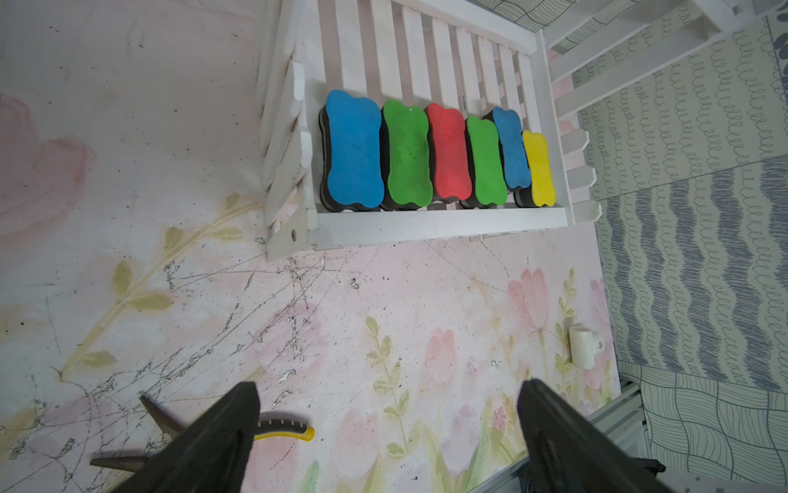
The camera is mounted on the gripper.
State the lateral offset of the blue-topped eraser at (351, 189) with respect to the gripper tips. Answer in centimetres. 2.3 centimetres left
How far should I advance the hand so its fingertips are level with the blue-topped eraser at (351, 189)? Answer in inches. about 4.1 inches
